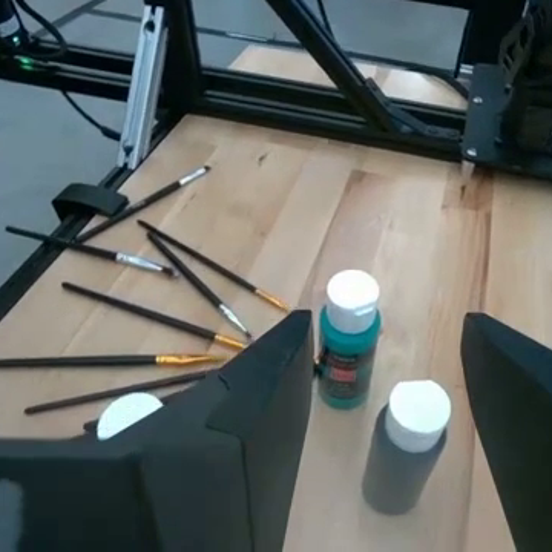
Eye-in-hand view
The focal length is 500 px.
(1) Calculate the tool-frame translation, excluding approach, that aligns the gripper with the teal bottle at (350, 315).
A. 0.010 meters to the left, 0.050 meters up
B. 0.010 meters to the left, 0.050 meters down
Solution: B
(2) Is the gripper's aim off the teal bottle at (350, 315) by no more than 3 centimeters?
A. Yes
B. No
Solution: B
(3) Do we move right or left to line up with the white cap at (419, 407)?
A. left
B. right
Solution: B
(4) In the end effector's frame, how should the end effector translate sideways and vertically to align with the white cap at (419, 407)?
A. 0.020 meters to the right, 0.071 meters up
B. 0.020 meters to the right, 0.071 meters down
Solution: B
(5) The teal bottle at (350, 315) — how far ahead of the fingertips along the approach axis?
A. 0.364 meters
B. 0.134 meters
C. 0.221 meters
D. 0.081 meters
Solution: B
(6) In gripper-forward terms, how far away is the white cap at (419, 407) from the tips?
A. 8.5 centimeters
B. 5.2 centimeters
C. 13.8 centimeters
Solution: A
